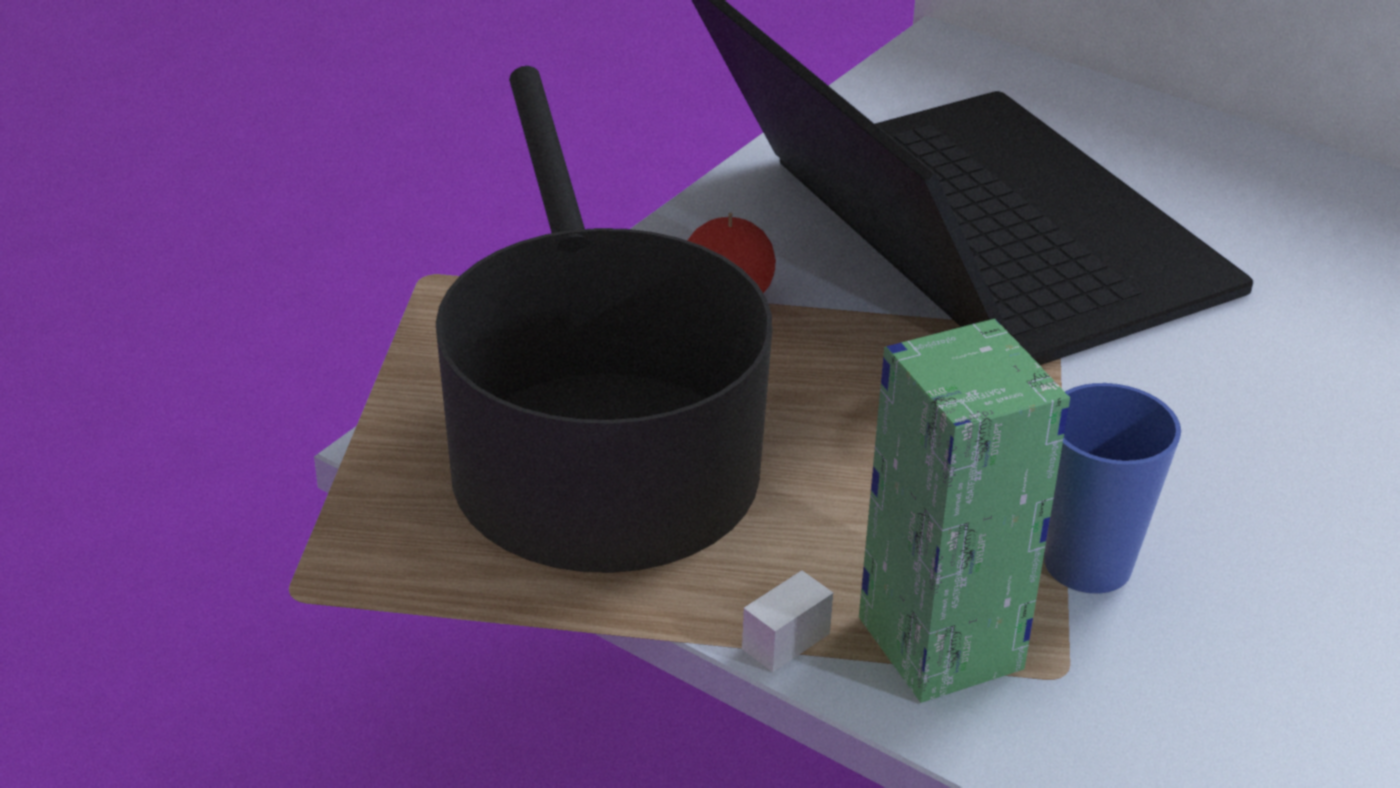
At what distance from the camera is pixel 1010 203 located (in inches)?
59.11

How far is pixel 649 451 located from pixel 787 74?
1.072 feet

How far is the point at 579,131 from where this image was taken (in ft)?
9.529

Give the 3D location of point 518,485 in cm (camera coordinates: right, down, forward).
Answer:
(-10.5, 5.3, 116.2)

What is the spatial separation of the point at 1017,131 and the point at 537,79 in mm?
421

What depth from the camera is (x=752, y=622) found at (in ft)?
3.678

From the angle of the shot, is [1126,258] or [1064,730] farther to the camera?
[1126,258]

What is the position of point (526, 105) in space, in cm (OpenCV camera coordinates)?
(-11.7, -19.4, 135.4)

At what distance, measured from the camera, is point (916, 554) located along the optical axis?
1.069 metres

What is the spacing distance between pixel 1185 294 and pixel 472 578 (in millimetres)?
556

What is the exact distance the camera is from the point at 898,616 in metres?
1.110

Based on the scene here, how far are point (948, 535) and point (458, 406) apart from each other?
1.000 ft

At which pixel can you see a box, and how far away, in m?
[959,506], 1.027 m

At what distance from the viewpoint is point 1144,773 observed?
107.4cm

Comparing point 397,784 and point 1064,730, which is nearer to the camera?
point 1064,730

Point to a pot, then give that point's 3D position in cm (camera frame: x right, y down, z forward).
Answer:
(601, 361), at (-6.5, -2.2, 133.2)

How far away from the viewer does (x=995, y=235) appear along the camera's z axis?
1.466 m

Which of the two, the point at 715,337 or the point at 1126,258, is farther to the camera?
the point at 1126,258

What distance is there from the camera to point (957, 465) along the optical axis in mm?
1009
